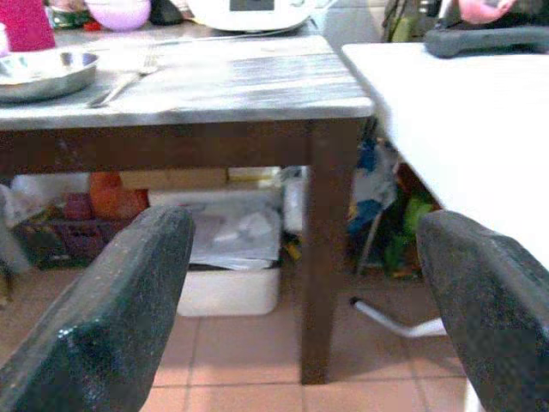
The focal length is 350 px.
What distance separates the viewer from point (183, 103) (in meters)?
0.398

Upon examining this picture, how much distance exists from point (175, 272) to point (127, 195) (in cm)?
104.1

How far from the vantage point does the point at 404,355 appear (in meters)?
0.890

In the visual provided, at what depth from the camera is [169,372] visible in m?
0.871

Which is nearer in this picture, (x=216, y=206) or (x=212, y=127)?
(x=212, y=127)

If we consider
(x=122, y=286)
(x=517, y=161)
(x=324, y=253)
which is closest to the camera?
(x=122, y=286)

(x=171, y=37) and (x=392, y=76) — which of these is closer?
(x=392, y=76)

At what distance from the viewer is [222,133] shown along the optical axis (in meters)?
0.438

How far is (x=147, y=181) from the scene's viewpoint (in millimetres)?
987

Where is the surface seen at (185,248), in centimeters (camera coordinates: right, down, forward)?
(-2.4, 1.3, 9.3)

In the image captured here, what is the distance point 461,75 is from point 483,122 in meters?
0.171

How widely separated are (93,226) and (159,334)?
3.709 feet

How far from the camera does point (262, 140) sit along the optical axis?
0.449 metres

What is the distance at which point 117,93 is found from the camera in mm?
434

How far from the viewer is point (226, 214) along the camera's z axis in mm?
937

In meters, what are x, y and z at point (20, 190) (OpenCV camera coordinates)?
(-0.741, -0.031, 1.014)

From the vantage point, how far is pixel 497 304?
0.067 m

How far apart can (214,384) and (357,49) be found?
804mm

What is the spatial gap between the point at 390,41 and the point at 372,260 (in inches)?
24.55

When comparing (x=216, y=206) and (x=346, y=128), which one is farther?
(x=216, y=206)

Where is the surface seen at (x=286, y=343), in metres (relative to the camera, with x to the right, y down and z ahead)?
(0.031, 0.376, 0.920)

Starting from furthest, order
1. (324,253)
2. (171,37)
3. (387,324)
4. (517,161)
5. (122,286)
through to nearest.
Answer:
(387,324)
(171,37)
(324,253)
(517,161)
(122,286)

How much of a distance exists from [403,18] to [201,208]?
710mm
